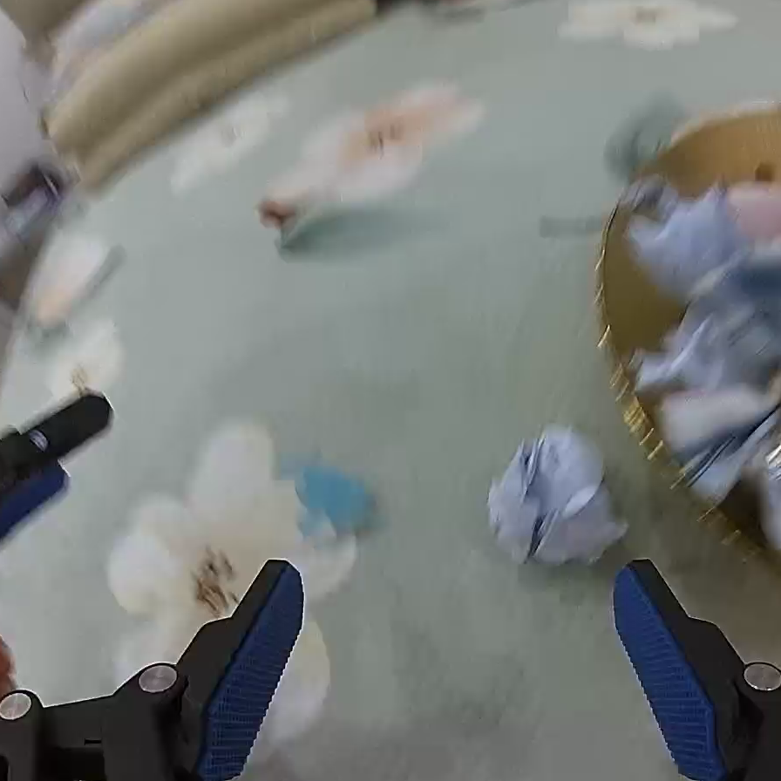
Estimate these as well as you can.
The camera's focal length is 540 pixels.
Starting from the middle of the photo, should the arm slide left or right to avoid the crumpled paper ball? Left
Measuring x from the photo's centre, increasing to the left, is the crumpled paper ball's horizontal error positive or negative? Negative
